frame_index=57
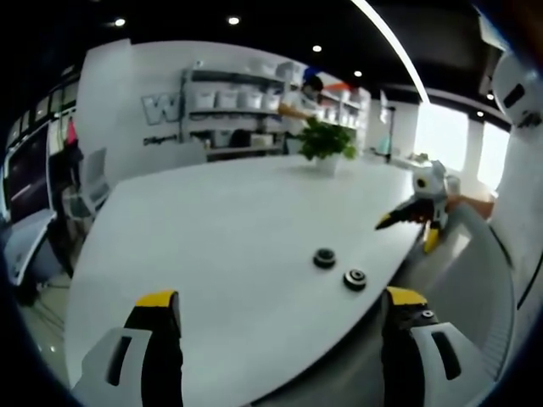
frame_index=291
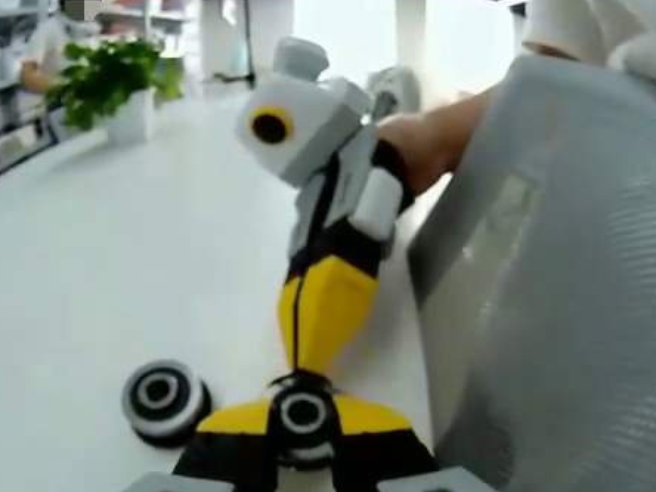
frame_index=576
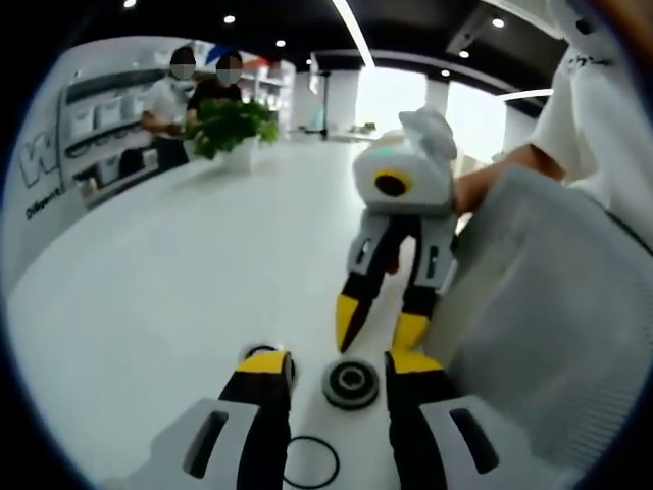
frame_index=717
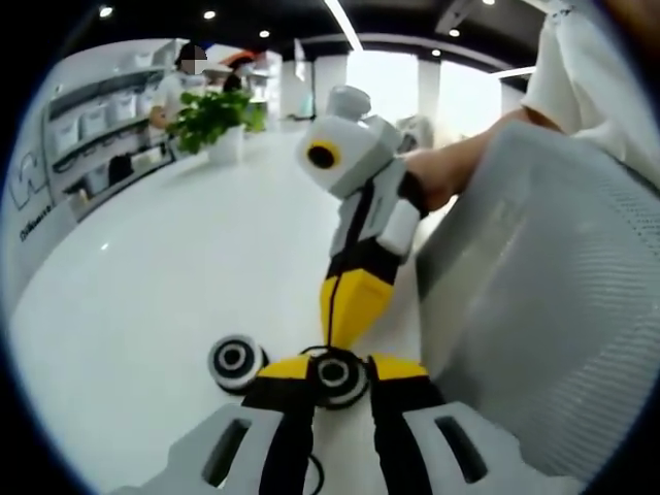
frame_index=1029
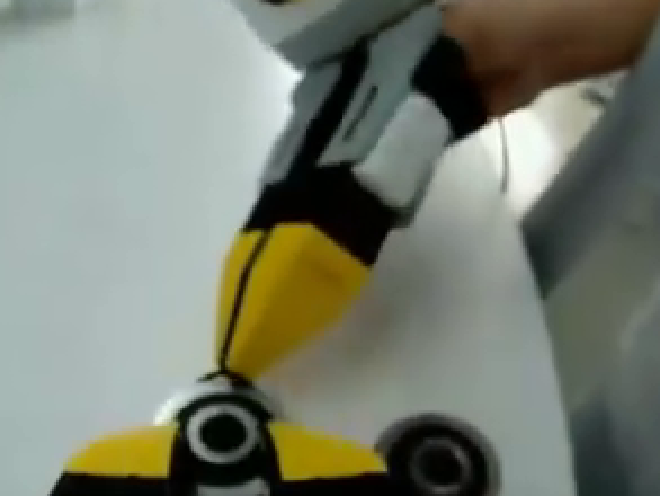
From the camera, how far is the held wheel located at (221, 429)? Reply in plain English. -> The distance from the camera to the held wheel located at (221, 429) is 13cm.
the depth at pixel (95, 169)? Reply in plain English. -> Looking through the camera, pixel (95, 169) is about 25cm away.
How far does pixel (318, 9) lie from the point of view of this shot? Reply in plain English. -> From the viewpoint of this photo, pixel (318, 9) is 16cm away.
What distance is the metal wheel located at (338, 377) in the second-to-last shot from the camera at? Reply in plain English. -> From where the picture was taken, the metal wheel located at (338, 377) in the second-to-last shot is about 12cm away.
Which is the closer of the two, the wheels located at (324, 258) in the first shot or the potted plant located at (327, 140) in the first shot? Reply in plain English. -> Of the potted plant located at (327, 140) in the first shot and the wheels located at (324, 258) in the first shot, the one nearer the lens is the wheels.
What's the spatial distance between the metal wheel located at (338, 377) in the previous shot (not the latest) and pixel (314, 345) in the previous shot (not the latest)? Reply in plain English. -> The distance of the metal wheel located at (338, 377) in the previous shot (not the latest) from pixel (314, 345) in the previous shot (not the latest) is about 4cm.
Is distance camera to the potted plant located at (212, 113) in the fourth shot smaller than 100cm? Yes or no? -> Yes.
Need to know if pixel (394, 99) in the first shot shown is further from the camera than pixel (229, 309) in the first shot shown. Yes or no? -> Yes.
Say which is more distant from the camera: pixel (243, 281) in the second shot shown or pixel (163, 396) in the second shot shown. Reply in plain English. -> When pixel (243, 281) in the second shot shown and pixel (163, 396) in the second shot shown are compared by camera distance, the farther is pixel (243, 281) in the second shot shown.
